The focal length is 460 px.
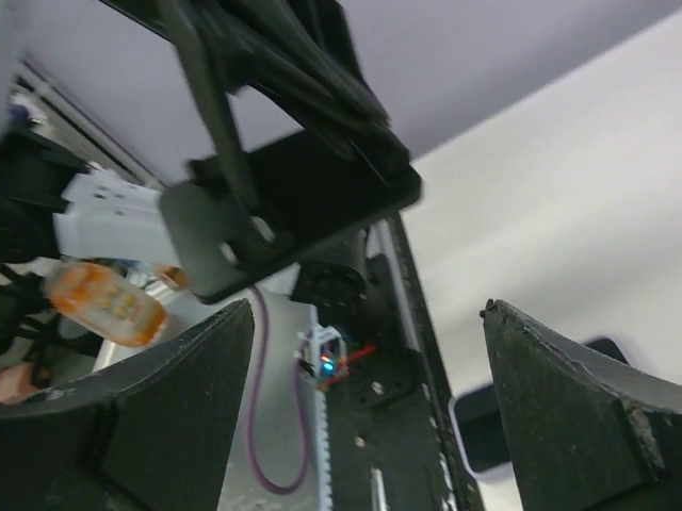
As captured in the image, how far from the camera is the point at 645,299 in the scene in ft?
1.199

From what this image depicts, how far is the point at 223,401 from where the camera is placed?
4.75 inches

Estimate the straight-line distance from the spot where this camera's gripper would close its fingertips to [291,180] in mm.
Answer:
81

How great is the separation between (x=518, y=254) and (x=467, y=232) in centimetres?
7.7

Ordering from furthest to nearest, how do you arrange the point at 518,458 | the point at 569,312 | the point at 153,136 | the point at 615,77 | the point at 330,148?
the point at 153,136 > the point at 615,77 > the point at 569,312 > the point at 330,148 > the point at 518,458

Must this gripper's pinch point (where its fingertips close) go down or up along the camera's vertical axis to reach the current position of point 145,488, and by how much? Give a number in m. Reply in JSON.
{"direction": "down", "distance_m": 0.023}

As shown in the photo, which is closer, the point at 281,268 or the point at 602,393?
the point at 602,393

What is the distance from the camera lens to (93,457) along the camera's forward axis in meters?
0.067

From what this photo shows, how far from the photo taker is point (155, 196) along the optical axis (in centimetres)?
40.5

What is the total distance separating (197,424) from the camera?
0.340ft

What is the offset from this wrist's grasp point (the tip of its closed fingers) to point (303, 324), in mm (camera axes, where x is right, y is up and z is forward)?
(-56, -70, 440)

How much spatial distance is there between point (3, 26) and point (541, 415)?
35.5 centimetres

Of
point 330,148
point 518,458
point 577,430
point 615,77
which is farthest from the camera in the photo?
point 615,77

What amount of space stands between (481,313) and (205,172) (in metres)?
0.320

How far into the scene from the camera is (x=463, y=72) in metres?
0.651

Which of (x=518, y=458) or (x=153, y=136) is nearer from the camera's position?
(x=518, y=458)

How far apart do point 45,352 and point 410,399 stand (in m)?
3.065

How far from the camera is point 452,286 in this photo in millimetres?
492

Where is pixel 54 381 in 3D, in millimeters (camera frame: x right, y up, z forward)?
(-1586, -704, 2659)

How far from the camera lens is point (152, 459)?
84 millimetres

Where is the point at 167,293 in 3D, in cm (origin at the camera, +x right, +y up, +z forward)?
(-30.7, -6.8, 84.4)

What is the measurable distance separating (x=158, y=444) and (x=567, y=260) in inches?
16.92

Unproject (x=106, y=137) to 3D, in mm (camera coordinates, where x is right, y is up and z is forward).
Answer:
(-330, 167, 673)

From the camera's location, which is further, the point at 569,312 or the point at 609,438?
the point at 569,312

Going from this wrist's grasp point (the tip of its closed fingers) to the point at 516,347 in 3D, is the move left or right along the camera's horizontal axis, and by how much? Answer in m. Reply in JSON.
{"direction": "right", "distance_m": 0.035}

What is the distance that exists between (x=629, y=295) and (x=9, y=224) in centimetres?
49.6

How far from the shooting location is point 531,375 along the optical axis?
10.2cm
